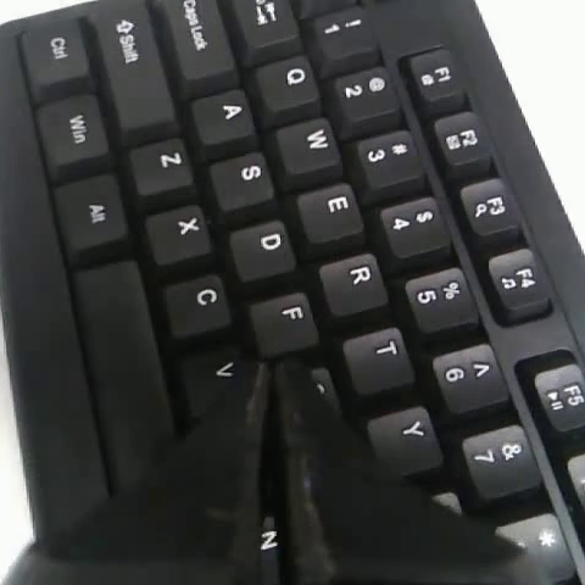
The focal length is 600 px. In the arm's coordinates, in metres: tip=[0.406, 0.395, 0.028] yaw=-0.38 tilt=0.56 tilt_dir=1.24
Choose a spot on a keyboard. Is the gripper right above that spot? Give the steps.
Keyboard: pixel (241, 183)
Where the gripper would land: (270, 430)
Offset right in the picture ≈ -0.008 m
Offset up in the picture ≈ 0.061 m
Picture right, in the arm's axes = (cos(yaw), sin(yaw)) = (cos(-0.38), sin(-0.38)) = (0.929, -0.371)
Picture up, in the arm's axes = (-sin(yaw), cos(yaw)) = (0.371, 0.929)
Move = offset right × picture right + offset up × picture up = -0.008 × (0.929, -0.371) + 0.061 × (0.371, 0.929) = (0.015, 0.060) m
New position = tip + move = (0.406, 0.395) + (0.015, 0.060) = (0.421, 0.455) m
Length of the move = √(0.015² + 0.060²) = 0.062 m
Lined up (within 0.02 m)? 0.062 ≥ 0.02, so no
